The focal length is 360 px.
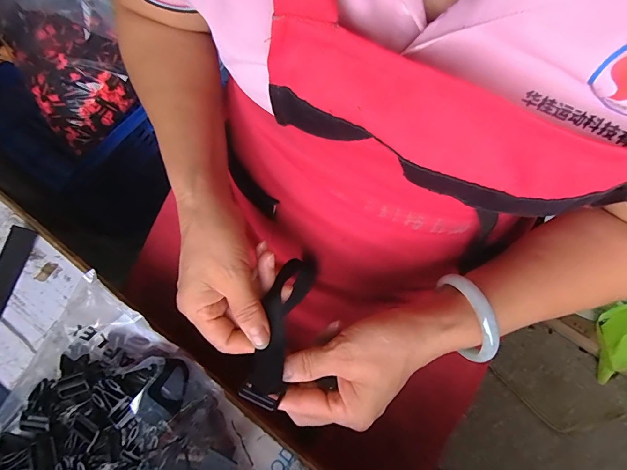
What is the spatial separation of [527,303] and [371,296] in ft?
0.492

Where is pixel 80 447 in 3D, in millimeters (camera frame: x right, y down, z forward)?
(-212, 193, 325)

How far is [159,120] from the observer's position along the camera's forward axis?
31.0cm

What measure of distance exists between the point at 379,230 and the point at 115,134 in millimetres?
543

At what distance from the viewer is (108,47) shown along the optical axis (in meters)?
0.574

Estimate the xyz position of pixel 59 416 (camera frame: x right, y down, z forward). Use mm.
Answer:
(-240, 171, 338)

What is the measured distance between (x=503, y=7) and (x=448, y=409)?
0.415 metres

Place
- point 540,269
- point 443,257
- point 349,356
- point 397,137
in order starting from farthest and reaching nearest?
1. point 443,257
2. point 540,269
3. point 349,356
4. point 397,137

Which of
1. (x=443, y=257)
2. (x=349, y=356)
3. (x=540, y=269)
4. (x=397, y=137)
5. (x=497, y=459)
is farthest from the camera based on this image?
(x=497, y=459)

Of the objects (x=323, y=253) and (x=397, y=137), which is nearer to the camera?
(x=397, y=137)

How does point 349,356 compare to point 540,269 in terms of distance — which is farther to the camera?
point 540,269

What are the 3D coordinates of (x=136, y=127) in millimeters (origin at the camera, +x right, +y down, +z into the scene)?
(-325, -197, 656)

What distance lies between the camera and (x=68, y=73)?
552 mm

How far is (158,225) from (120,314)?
14.0 cm

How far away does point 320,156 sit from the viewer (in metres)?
0.277

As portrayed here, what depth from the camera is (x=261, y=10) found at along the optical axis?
0.198 m

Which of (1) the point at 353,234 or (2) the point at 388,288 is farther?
(2) the point at 388,288

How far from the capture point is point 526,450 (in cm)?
99.1

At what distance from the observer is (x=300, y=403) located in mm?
262

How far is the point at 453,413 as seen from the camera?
418 millimetres

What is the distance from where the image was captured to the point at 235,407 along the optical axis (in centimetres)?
34.6

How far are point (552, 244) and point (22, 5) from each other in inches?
29.57

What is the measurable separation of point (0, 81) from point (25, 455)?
67.5 centimetres
